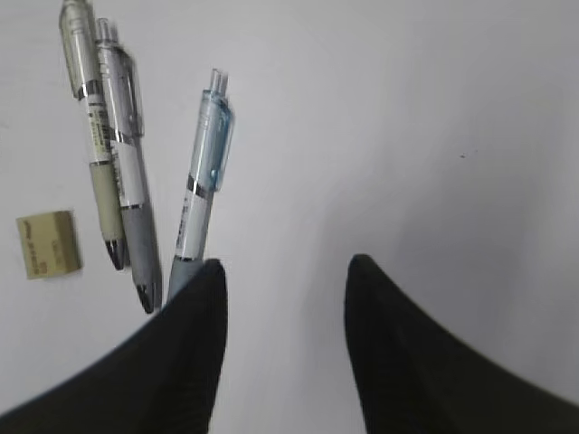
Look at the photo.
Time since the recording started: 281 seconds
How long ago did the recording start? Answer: The recording started 281 seconds ago.
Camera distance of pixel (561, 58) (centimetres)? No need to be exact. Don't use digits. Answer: Twenty-one centimetres.
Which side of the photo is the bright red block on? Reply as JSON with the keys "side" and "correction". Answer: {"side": "left", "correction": "The block is tan, not bright red."}
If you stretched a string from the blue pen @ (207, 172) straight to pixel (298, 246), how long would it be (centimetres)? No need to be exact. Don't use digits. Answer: Six centimetres.
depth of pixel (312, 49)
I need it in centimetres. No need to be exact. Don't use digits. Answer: Twenty-one centimetres.
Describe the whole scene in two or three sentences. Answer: Three pens and a small tan block lie on a plain, pale surface. They are all on the left side of the view, and the right side is mostly empty. Two dark, blurry gripper fingers reach in from the bottom.
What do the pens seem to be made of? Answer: The pens seem to be made mostly of plastic.
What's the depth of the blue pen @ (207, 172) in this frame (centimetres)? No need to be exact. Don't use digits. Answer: Twenty-one centimetres.
